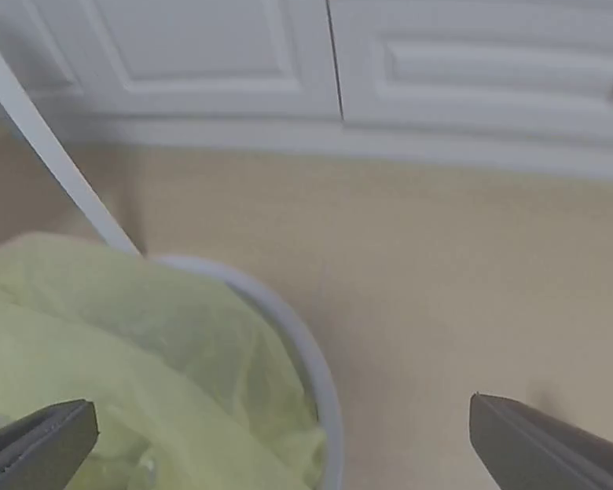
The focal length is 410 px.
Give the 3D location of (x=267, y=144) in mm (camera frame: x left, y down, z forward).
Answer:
(62, -162, 647)

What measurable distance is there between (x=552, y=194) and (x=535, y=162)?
0.170 ft

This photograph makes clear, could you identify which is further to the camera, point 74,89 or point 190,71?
point 74,89

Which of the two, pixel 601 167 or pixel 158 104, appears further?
pixel 158 104

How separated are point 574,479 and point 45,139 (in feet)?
1.499

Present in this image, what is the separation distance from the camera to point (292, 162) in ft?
2.095

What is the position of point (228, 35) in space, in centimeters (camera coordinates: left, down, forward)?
(9.9, -27.1, 48.0)

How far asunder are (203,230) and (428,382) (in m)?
0.366

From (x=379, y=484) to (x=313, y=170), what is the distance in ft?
1.428

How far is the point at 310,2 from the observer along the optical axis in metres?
0.418

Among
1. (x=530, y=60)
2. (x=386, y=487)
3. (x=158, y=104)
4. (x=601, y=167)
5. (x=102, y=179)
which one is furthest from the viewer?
(x=102, y=179)

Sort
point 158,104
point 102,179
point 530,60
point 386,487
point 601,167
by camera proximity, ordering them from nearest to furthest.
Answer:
point 386,487 < point 530,60 < point 601,167 < point 158,104 < point 102,179

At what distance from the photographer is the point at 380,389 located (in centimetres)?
42.7

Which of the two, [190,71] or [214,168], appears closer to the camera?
[190,71]

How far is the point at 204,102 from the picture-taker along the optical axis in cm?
58.7

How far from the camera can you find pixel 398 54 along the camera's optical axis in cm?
45.1

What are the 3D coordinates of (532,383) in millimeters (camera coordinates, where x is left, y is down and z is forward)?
(-242, 151, 402)

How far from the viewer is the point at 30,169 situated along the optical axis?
75.1cm

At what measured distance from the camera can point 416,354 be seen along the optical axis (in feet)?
1.452

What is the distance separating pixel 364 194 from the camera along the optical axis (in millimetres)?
582

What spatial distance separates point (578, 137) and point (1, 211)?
39.45 inches

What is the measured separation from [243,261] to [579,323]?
1.397 ft

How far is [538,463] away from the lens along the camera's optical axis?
0.230 feet
